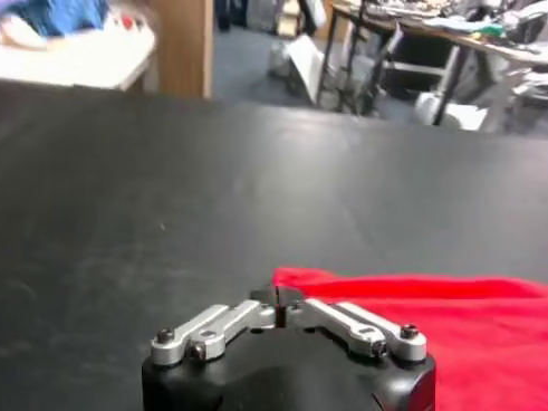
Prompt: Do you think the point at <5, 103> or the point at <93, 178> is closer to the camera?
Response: The point at <93, 178>.

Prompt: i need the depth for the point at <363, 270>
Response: 10.3 in.

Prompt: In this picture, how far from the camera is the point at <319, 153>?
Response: 16.5 in.

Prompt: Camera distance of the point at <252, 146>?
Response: 16.0 in.

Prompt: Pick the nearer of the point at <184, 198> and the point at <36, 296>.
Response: The point at <36, 296>.

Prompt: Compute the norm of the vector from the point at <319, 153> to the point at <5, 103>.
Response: 14.4 in.

